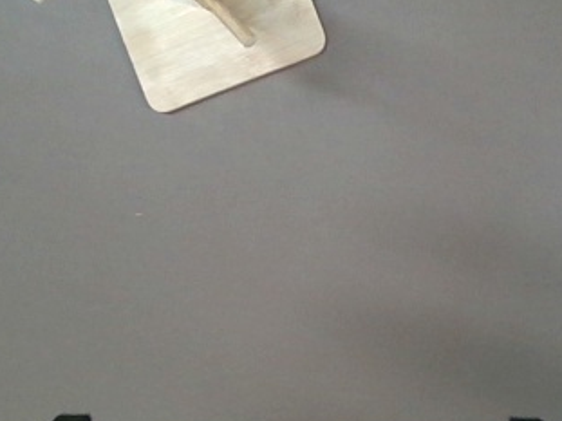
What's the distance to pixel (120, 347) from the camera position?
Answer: roughly 64.1 cm
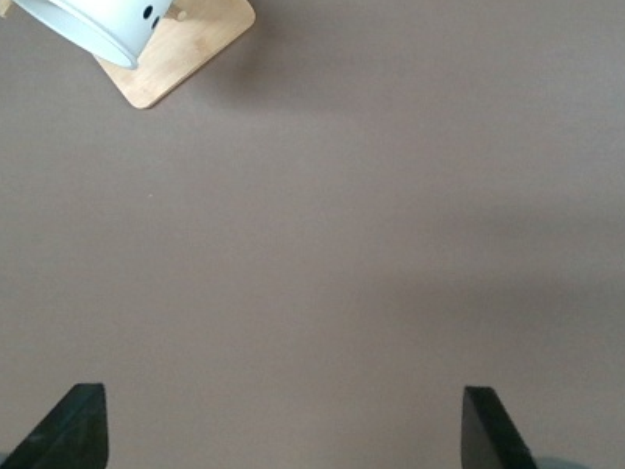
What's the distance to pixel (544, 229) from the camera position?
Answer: roughly 63.0 cm
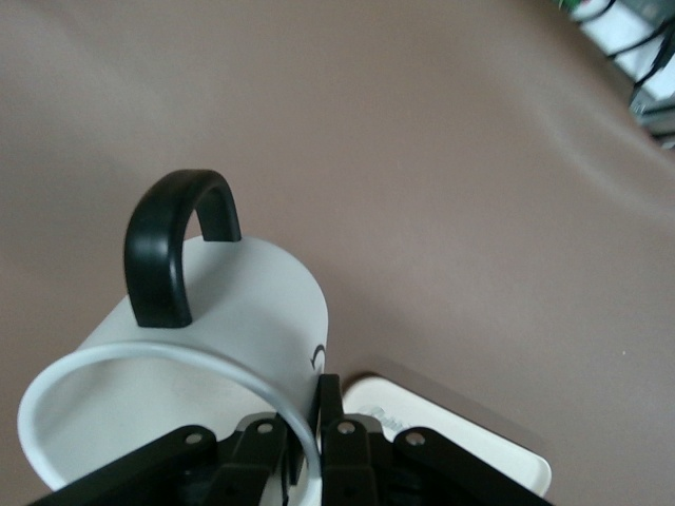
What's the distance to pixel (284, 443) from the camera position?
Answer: roughly 11.1 cm
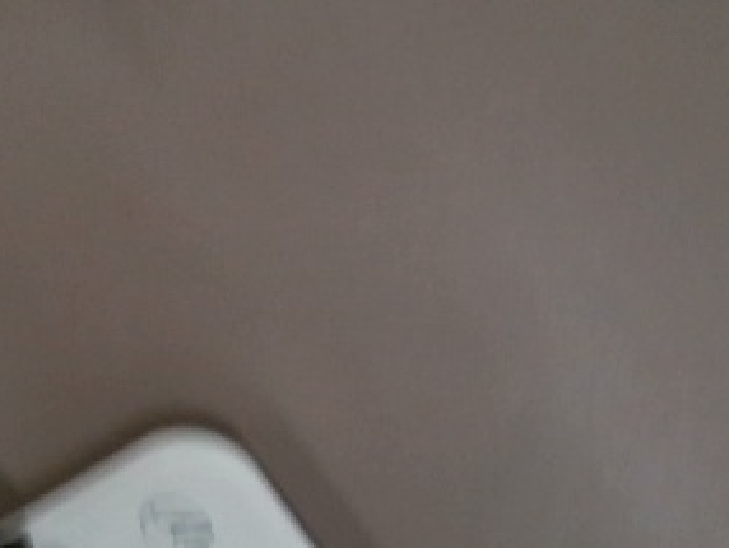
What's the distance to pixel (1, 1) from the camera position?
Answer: roughly 36.1 cm
